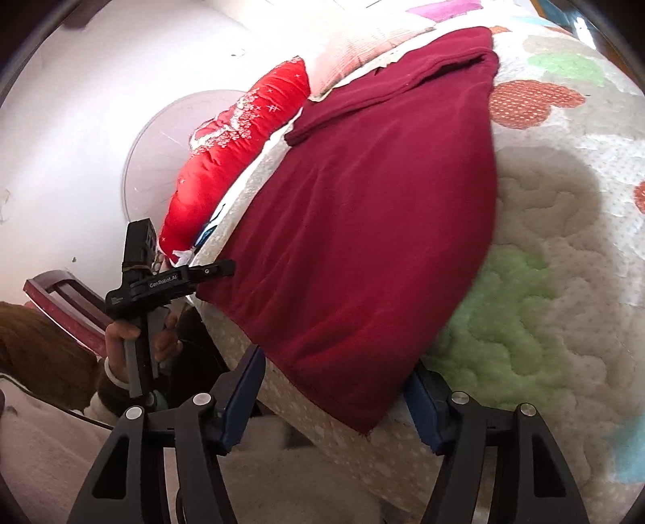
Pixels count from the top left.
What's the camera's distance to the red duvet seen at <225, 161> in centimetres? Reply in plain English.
Estimated at 62.7 cm.

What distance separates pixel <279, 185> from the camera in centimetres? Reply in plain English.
31.9 cm or so.

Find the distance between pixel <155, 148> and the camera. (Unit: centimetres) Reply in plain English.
It's roughly 116.2 cm from the lens.

